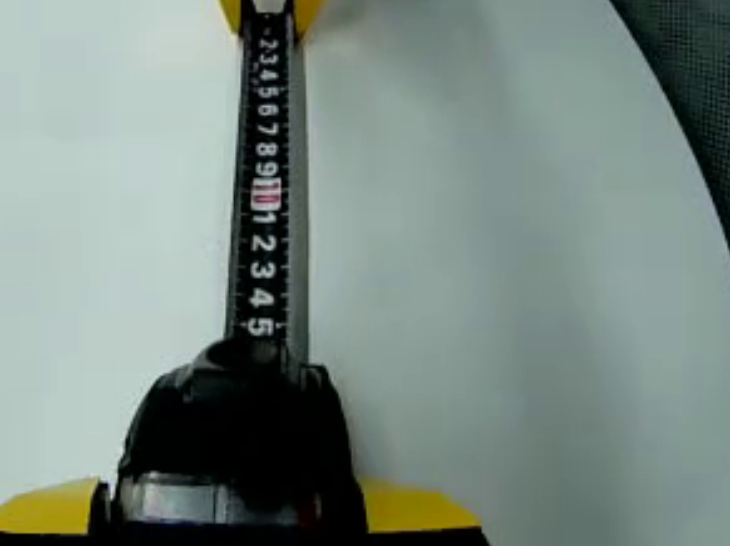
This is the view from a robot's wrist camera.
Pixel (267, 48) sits 8.9 inches from the camera.
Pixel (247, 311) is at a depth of 6.9 inches.
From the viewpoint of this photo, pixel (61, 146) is 7.8 inches away.
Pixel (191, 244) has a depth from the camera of 7.4 inches.
